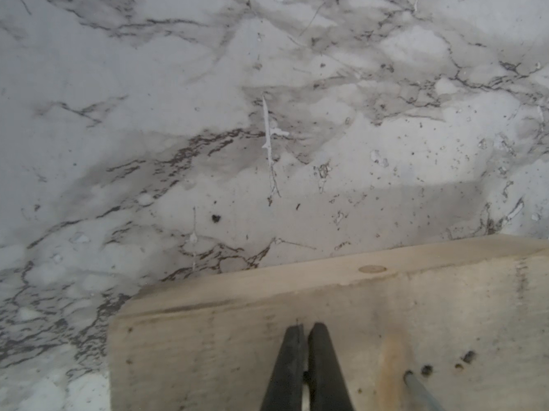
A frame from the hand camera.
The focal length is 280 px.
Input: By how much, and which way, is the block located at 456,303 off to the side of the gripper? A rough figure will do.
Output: 5 centimetres to the right
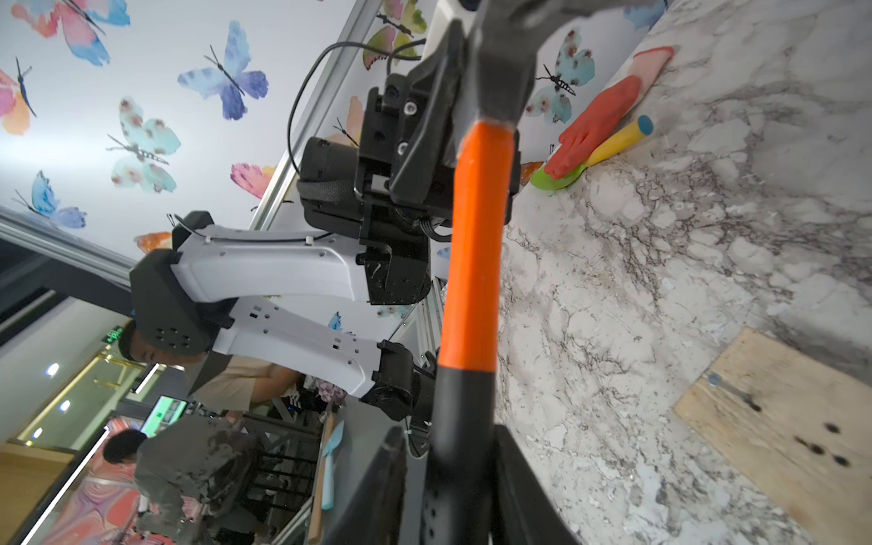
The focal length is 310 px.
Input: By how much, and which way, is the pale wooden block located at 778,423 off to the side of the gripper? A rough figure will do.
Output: 21 centimetres to the right
